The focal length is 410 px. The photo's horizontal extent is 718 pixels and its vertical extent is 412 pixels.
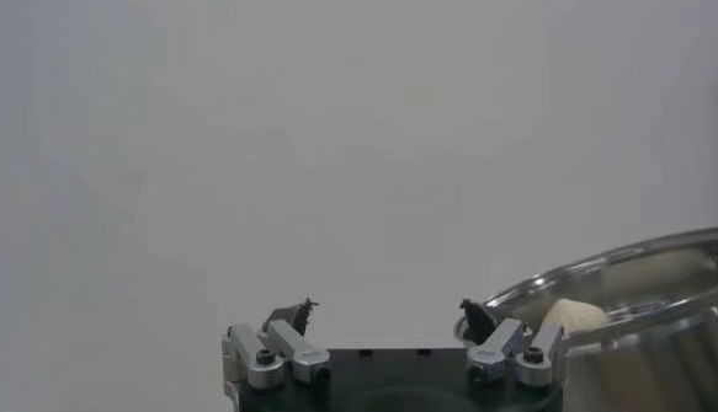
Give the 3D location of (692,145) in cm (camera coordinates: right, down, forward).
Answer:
(70.4, -12.7, 84.3)

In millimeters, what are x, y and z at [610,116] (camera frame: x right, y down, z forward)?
(518, -185, 831)

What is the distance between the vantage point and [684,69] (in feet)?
2.878

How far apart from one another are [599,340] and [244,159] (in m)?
0.618

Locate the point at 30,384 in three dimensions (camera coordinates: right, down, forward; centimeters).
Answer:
(-53.4, 28.9, 65.1)

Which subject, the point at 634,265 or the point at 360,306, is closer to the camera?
the point at 634,265

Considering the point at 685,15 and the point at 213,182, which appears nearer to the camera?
the point at 213,182

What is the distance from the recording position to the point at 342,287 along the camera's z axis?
71.4cm

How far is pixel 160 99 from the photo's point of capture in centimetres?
73.3

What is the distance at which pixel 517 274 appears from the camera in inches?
29.26

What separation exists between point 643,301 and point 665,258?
0.056m

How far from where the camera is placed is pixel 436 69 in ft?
2.624

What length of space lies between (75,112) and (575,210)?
93.2 centimetres

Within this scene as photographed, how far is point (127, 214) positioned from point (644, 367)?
742 mm

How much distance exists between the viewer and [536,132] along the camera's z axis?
0.802 m

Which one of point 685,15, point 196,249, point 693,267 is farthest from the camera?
point 685,15

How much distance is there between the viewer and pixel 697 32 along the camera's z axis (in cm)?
90.0

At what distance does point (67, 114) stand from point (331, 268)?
532 millimetres

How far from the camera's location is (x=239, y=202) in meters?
0.722

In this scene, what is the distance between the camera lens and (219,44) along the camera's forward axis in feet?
2.485

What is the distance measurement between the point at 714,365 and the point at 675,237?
0.242 metres

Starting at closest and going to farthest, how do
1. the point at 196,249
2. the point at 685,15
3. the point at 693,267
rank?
the point at 693,267, the point at 196,249, the point at 685,15
